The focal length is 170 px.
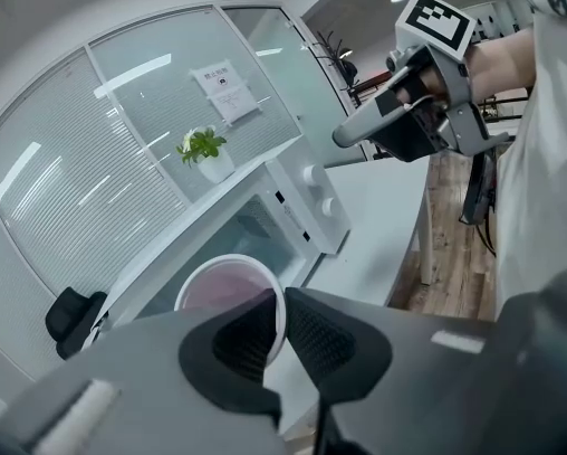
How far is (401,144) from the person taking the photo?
0.164 metres

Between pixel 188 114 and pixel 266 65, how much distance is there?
3.030 feet

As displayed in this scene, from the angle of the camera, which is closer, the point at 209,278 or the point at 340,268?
the point at 209,278

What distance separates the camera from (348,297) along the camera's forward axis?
0.290 m

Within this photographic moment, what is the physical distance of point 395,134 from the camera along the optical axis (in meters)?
0.158

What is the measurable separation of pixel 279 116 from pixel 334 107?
958 millimetres

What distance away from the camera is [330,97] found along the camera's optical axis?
5.408 ft

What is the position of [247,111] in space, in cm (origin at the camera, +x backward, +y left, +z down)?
(-105.6, 27.0, -85.6)

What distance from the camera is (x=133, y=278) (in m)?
0.165

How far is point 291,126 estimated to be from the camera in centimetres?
131.9

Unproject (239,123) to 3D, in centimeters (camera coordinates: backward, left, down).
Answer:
(-104.6, 31.8, -74.0)

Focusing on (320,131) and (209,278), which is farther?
(320,131)

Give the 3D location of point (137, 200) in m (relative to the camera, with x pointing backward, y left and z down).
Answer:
(-0.763, 0.822, -0.130)

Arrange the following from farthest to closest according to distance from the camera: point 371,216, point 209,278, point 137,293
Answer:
point 371,216, point 137,293, point 209,278

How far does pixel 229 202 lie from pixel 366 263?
0.281 meters

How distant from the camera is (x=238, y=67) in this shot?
946 millimetres

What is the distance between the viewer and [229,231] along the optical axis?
0.506m

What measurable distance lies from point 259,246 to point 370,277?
0.285m

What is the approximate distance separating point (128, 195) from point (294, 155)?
99.4cm

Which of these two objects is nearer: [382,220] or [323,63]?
[382,220]

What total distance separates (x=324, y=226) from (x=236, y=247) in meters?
0.314

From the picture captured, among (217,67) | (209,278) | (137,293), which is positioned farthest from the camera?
(217,67)

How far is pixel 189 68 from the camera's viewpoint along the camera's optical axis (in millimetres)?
756
